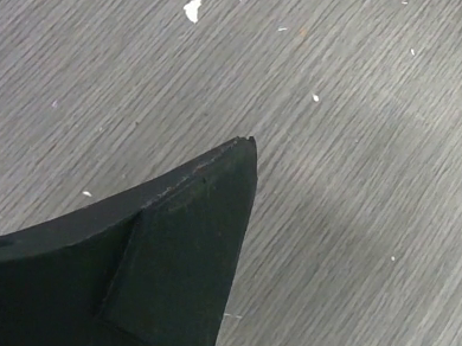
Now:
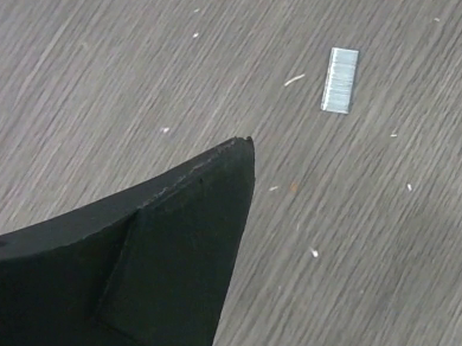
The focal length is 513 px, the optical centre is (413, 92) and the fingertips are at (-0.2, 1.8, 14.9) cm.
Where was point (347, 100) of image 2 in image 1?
out of view
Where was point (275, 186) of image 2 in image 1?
[284, 27]
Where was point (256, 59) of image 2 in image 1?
out of view
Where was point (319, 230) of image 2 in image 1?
[322, 77]
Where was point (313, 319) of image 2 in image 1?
[306, 159]
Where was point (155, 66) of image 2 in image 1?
out of view
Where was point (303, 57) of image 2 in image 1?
out of view
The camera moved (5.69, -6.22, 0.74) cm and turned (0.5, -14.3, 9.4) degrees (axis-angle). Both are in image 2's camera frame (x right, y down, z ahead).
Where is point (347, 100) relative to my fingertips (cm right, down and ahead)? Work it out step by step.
Match in image 1: out of view, so can't triangulate
Depth by eye ≈ 22.9 cm
Right of the camera = (x − centre x) × depth / focal length = (347 − 413) × 22.9 / 513 = -2.9 cm
Down from the camera = (y − centre y) × depth / focal length = (100 − 92) × 22.9 / 513 = 0.4 cm
From the fingertips = (right, down, depth) − fingertips = (-2.9, 0.4, 22.9) − (-0.2, 1.8, 14.9) = (-2.7, -1.4, 8.0) cm
Would the fingertips close on that exact spot? no
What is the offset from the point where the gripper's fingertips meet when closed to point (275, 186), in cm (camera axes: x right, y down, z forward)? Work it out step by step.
Match in image 1: (284, 27)
Lens distortion: small
Without the rotation = (284, 27) rotated by (-0.5, 14.3, -9.4) degrees = (406, 44)
Disparity in y = 44 − 186 = -142 px
Pixels from centre = 44 − 92 = -48 px
Depth = (focal length × move down − pixels from centre × move ahead) / disparity = (513 × (-6.22) − (-48) × 0.74) / (-142) = (-3190.86 − (-35.52)) / (-142) = -3155.34 / (-142) = 22.2 cm
Right of the camera = (x − centre x) × depth / focal length = (275 − 413) × 22.2 / 513 = -6.0 cm
Down from the camera = (y − centre y) × depth / focal length = (186 − 92) × 22.2 / 513 = 4.1 cm
From the fingertips = (right, down, depth) − fingertips = (-6.0, 4.1, 22.2) − (-0.2, 1.8, 14.9) = (-5.8, 2.3, 7.3) cm
Would the fingertips close on that exact spot? no
